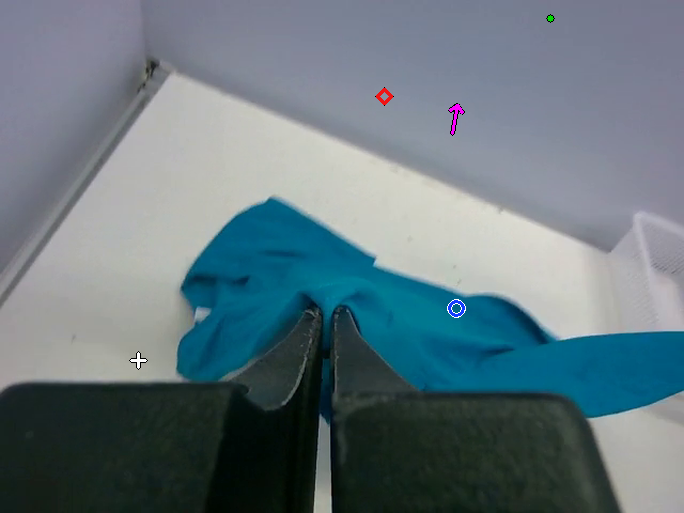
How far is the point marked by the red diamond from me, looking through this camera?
69.0 centimetres
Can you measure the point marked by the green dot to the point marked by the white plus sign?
68.0 centimetres
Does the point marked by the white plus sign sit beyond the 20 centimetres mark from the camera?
Yep
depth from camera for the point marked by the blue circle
63.5 centimetres
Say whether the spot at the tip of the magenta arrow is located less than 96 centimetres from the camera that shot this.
Yep
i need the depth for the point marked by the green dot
55.3 centimetres
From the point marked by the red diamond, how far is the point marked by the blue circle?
36.5 centimetres
